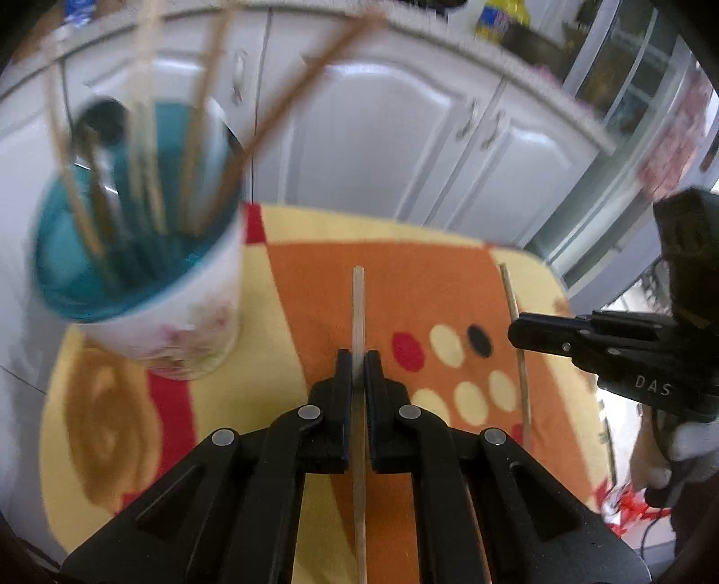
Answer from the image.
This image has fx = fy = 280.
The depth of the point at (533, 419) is 20.9cm.
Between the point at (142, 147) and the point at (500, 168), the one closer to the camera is the point at (142, 147).
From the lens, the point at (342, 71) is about 36.2cm away.
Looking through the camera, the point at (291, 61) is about 33.1cm away.
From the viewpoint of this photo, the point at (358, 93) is 40.4cm away.
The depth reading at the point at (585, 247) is 77.1cm.
